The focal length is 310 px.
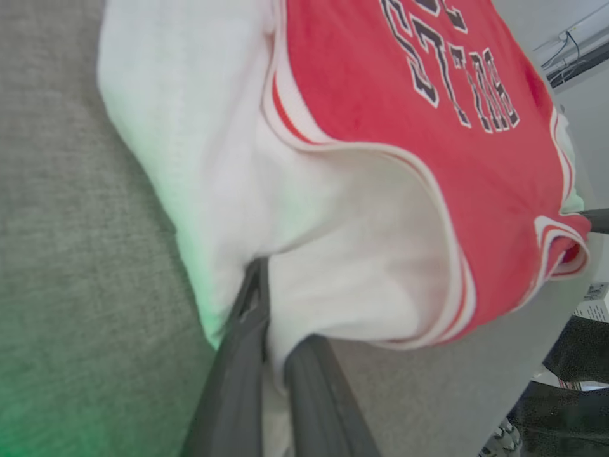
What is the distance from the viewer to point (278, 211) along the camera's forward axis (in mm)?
93

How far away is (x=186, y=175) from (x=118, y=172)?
0.018 meters

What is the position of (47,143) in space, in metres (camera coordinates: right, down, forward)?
(-0.062, -0.021, 0.068)

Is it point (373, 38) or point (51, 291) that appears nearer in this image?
point (51, 291)

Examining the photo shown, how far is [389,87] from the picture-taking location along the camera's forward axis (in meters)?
0.145

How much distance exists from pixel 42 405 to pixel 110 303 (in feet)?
0.081

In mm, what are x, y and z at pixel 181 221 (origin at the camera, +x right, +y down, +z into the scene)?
(-32, -2, 79)

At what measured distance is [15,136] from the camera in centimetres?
6.5

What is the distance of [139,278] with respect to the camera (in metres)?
0.076

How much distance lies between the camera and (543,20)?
0.932 m

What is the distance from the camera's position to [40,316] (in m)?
0.063

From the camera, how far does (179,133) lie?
7.4 centimetres

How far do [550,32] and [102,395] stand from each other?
140.8 cm

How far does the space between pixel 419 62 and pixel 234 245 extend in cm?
16.2

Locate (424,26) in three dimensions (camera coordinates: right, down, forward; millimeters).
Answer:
(74, -126, 197)

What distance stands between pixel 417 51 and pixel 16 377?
0.723 ft

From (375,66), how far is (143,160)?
11.3cm

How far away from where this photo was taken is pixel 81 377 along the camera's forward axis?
0.217 feet

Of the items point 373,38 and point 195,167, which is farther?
point 373,38

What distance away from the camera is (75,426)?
0.064 meters

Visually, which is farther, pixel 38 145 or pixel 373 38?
pixel 373 38
